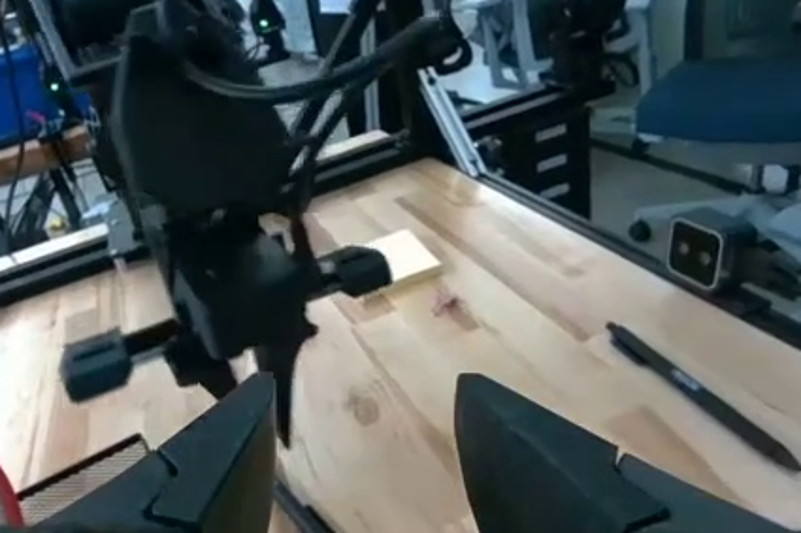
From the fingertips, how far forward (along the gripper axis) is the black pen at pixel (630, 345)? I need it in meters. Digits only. 0.273
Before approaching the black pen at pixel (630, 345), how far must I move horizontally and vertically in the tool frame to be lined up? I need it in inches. 7.6 right / 4.3 down
